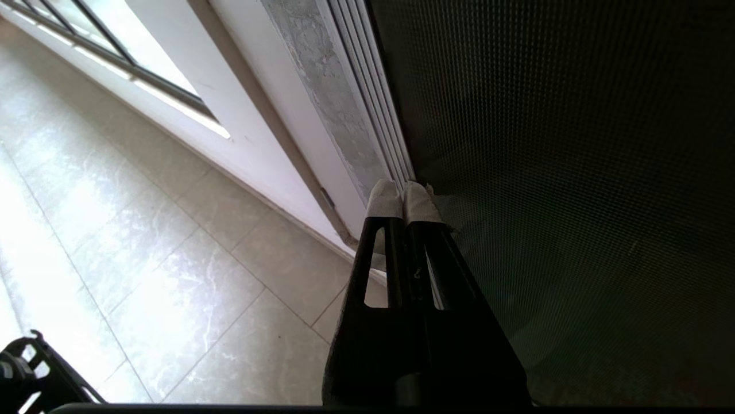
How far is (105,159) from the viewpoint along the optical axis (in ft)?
7.855

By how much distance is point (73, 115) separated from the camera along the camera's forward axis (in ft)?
9.469

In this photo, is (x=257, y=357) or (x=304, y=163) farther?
(x=257, y=357)

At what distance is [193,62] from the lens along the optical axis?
3.001ft

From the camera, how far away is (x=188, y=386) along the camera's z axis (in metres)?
1.375

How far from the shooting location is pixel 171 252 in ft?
5.840

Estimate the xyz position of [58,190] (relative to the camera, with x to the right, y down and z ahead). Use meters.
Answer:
(-1.991, -0.125, 2.366)

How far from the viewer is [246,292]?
5.025 feet

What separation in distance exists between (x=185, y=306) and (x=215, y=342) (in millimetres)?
250

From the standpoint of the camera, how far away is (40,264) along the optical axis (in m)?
2.021

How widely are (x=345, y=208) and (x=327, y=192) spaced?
0.072m

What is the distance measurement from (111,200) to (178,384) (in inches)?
50.95

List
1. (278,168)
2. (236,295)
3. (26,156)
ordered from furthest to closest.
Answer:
(26,156), (236,295), (278,168)

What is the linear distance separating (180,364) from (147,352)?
0.617 ft

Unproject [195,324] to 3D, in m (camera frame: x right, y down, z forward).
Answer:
(-0.709, 0.470, 1.513)

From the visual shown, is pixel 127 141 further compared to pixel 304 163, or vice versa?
pixel 127 141

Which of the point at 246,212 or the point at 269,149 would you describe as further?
the point at 246,212

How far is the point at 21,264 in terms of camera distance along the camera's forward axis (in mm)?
2079

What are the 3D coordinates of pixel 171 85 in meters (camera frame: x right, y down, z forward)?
(-0.850, -0.534, 1.593)

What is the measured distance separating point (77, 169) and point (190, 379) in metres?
1.857

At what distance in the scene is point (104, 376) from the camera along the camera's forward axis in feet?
4.946

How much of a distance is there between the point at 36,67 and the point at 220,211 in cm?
353.0

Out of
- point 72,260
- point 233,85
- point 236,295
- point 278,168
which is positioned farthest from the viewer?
point 72,260
